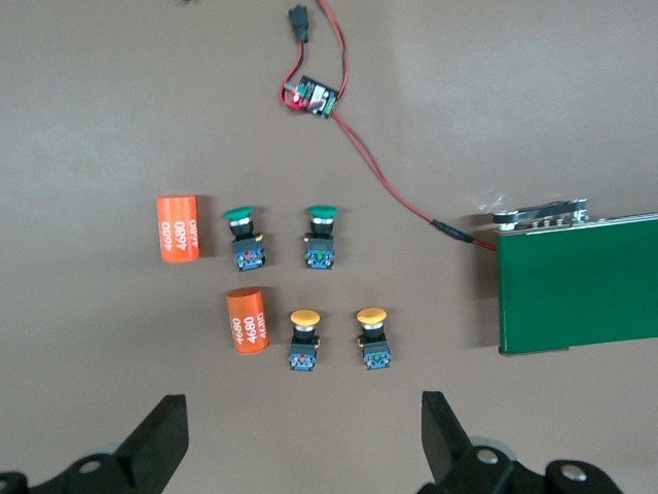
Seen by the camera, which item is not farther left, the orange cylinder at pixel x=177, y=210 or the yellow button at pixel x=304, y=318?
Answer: the yellow button
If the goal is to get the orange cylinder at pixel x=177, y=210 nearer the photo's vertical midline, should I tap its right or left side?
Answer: left
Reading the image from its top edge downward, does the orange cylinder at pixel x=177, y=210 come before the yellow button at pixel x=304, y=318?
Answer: yes
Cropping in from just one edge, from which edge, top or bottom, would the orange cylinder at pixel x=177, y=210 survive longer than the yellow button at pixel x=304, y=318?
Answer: bottom
